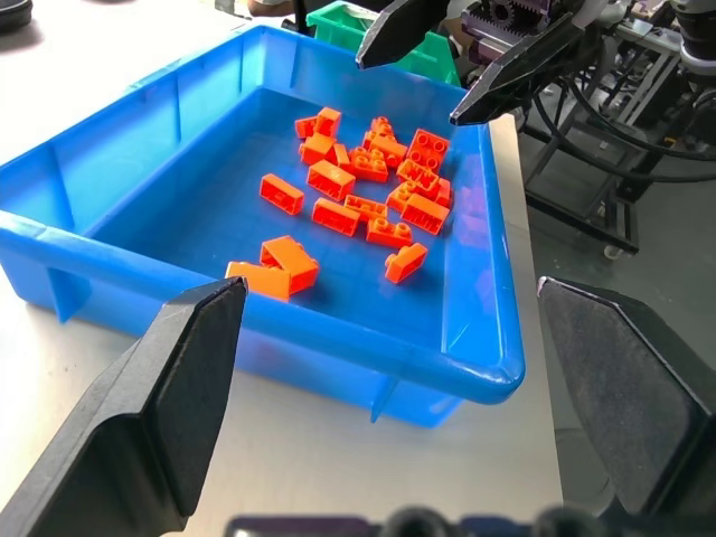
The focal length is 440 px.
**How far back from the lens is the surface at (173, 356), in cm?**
Roughly 6.7 centimetres.

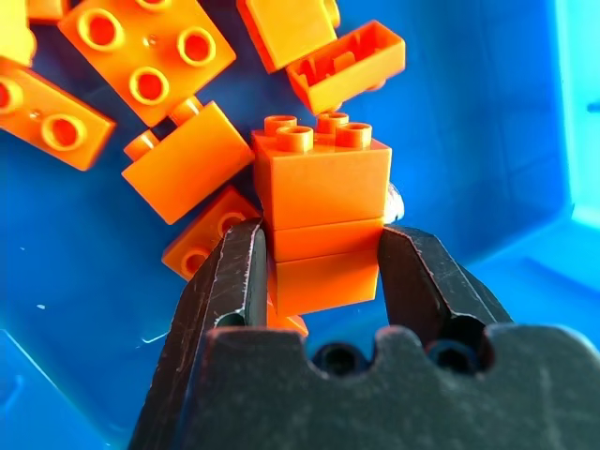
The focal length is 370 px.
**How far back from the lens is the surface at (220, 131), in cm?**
Roughly 9.9 centimetres.

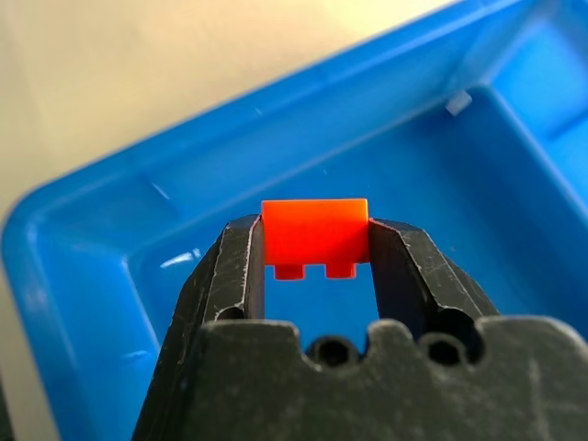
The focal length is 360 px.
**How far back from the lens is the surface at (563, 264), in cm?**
Roughly 17.0 centimetres.

